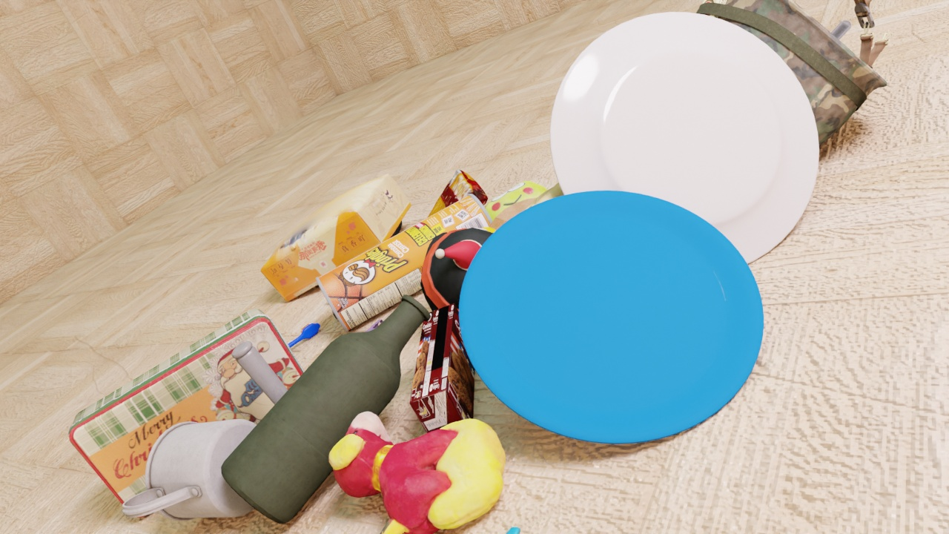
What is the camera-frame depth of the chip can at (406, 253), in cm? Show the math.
Edge pixels: (329, 306), (488, 214)
True size across the view ≈ 22.4 cm
Size in the image = √((488 − 329)² + (306 − 214)²) = 184 px
Focal length ≈ 680 px
Distance from the camera = focal length × true size ÷ size in the image = 680 × 22.4 ÷ 184 = 82.8 cm
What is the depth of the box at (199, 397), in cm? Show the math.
Edge pixels: (89, 466), (287, 345)
True size across the view ≈ 22.7 cm
Size in the image = √((287 − 89)² + (466 − 345)²) = 232 px
Distance from the camera = focal length × true size ÷ size in the image = 680 × 22.7 ÷ 232 = 66.5 cm
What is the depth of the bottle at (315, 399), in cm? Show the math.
Edge pixels: (420, 304), (248, 503)
True size across the view ≈ 22.1 cm
Size in the image = √((420 − 248)² + (503 − 304)²) = 263 px
Distance from the camera = focal length × true size ÷ size in the image = 680 × 22.1 ÷ 263 = 57.1 cm
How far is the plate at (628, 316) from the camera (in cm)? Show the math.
Edge pixels: (459, 316), (763, 316)
True size across the view ≈ 23.3 cm
Size in the image = 763 − 459 = 304 px
Distance from the camera = focal length × true size ÷ size in the image = 680 × 23.3 ÷ 304 = 52.1 cm
